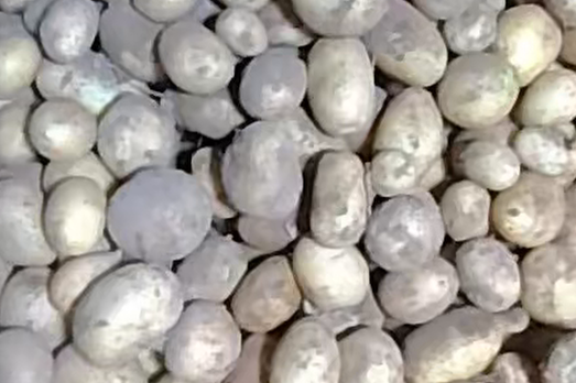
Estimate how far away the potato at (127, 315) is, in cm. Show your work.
Opposite edges: (72, 312), (181, 312)
Real size ≈ 6.0 cm
Apparent size = 181 − 72 = 109 px
Focal length ≈ 820 px
Distance = focal length × real size / apparent size = 820 × 6.0 / 109 = 45.1 cm
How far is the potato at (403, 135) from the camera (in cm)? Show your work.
Opposite edges: (408, 88), (408, 193)
Real size ≈ 6.3 cm
Apparent size = 193 − 88 = 105 px
Distance = focal length × real size / apparent size = 820 × 6.3 / 105 = 49.2 cm
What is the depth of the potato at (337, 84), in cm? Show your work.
Opposite edges: (350, 38), (353, 144)
Real size ≈ 6.4 cm
Apparent size = √((353 − 350)² + (144 − 38)²) = 106 px
Distance = focal length × real size / apparent size = 820 × 6.4 / 106 = 49.5 cm
